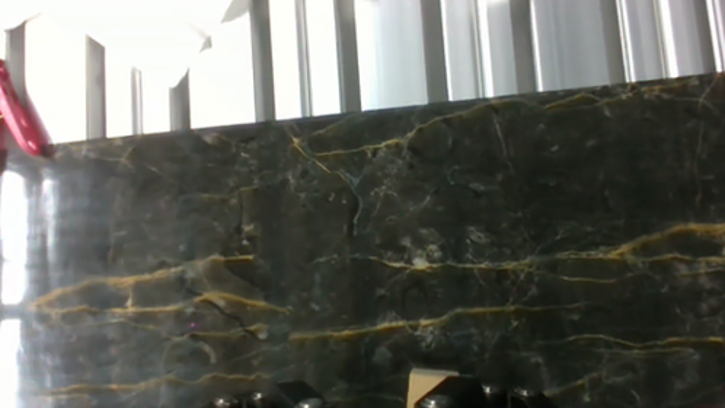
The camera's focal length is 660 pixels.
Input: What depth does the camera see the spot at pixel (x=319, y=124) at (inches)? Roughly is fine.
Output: 12 inches.
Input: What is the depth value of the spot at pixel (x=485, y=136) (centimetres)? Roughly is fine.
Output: 29 centimetres.
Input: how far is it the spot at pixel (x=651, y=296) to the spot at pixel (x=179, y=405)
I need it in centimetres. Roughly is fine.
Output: 20 centimetres.
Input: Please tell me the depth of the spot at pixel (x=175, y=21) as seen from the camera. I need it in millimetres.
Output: 308 millimetres.
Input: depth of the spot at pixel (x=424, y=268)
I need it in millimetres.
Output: 281 millimetres.
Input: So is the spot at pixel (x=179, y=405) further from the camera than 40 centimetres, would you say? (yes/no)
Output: No.
